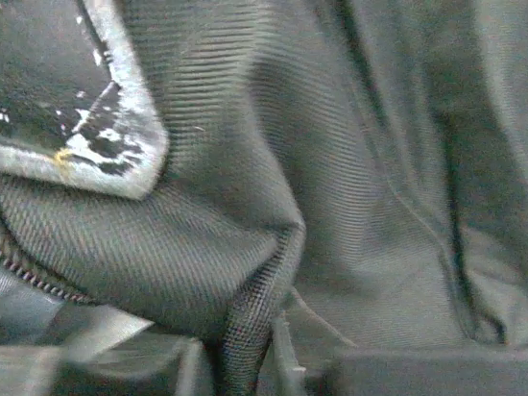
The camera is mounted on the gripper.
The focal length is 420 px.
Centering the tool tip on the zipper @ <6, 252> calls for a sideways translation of 3.9 cm to the left.
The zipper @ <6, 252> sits 7.2 cm from the camera.
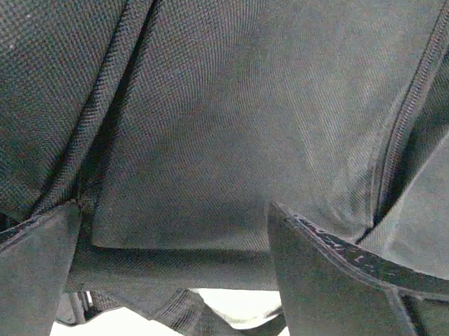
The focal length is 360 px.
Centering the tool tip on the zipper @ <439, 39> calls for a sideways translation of 14.2 cm to the right.
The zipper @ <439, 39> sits 18.9 cm from the camera.
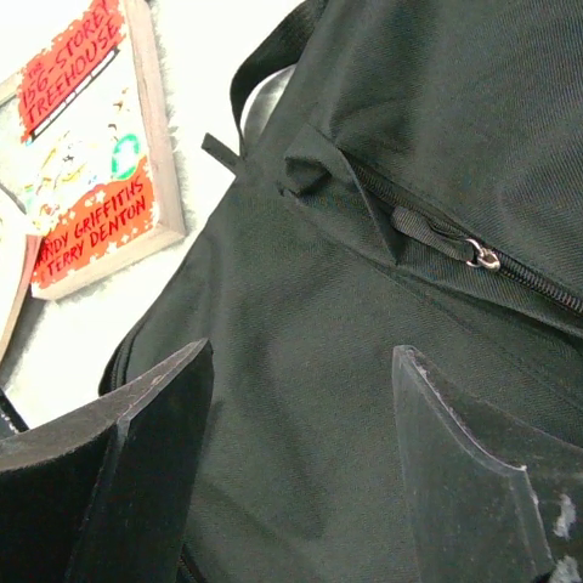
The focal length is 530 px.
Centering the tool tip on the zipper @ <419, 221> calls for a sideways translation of 4.9 cm to the right.
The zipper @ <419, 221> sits 23.4 cm from the camera.
